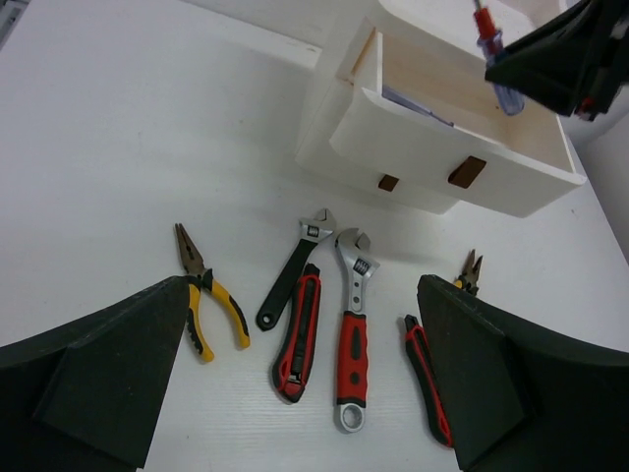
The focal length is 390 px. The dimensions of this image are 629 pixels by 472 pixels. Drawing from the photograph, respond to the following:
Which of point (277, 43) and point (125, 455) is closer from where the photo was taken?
point (125, 455)

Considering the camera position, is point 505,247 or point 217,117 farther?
point 505,247

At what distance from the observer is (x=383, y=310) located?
0.496 metres

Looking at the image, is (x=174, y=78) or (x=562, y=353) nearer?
(x=562, y=353)

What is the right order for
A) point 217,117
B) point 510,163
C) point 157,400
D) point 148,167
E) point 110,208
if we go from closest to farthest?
1. point 157,400
2. point 510,163
3. point 110,208
4. point 148,167
5. point 217,117

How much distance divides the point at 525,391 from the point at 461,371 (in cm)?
3.4

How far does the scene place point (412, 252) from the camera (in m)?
0.560

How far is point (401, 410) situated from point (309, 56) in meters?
0.593

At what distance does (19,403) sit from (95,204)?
41.5 cm

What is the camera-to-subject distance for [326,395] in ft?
1.372

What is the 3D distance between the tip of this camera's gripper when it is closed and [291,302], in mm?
312

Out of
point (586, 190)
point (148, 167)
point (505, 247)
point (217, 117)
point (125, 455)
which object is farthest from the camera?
point (586, 190)

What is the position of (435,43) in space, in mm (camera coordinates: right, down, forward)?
(121, -202, 389)

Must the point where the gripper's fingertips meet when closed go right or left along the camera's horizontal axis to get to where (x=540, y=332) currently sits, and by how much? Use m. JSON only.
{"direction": "right", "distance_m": 0.056}

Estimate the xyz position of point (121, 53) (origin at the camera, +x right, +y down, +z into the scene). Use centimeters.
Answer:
(-27.8, -26.6, 53.9)

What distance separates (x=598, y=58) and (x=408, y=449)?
0.400 meters

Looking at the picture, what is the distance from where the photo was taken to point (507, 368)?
80 millimetres

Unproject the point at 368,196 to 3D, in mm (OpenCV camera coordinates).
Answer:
(77, -68, 581)

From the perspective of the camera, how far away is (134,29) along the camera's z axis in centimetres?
57.0

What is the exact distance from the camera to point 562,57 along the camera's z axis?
0.271 m

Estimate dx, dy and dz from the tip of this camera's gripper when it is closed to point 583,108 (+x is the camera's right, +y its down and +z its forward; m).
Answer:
(0.201, -0.114, 0.129)

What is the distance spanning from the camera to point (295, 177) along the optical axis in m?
0.546

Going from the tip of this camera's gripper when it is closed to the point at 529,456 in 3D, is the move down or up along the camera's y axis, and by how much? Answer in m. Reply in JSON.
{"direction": "down", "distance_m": 0.027}

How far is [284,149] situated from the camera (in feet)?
1.847

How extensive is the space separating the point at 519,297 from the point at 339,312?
1.024ft

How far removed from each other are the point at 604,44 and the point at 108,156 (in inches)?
19.13

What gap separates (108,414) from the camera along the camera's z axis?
94 millimetres
